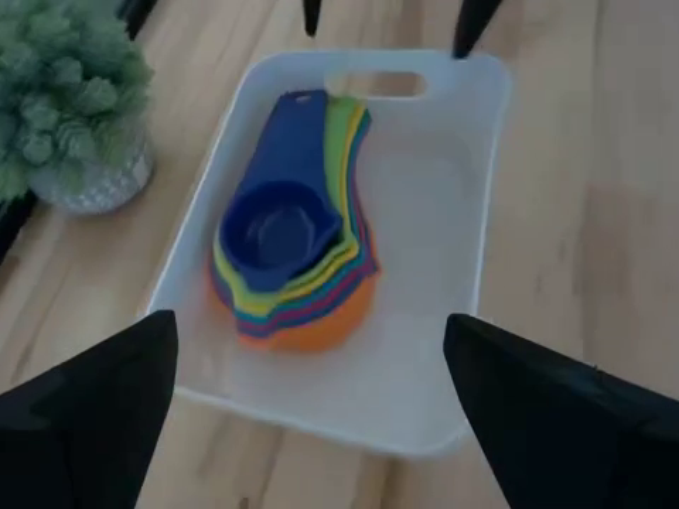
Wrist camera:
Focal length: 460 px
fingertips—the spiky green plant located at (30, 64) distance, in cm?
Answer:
22.6
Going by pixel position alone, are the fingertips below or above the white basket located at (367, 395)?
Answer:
above
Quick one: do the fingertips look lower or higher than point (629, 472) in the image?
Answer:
higher
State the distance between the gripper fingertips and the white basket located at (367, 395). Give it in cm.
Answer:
13.9
